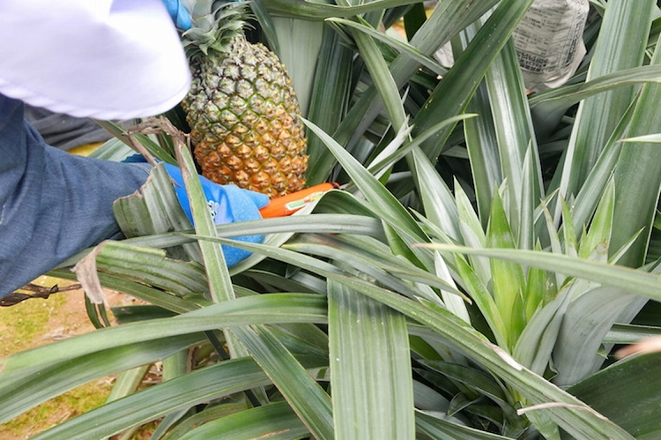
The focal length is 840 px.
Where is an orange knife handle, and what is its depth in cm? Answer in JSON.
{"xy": [295, 200], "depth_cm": 91.6}
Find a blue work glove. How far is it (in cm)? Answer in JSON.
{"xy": [224, 208], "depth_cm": 87.4}
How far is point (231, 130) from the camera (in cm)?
90.9
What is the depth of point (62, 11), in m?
0.627
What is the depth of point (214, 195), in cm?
87.8
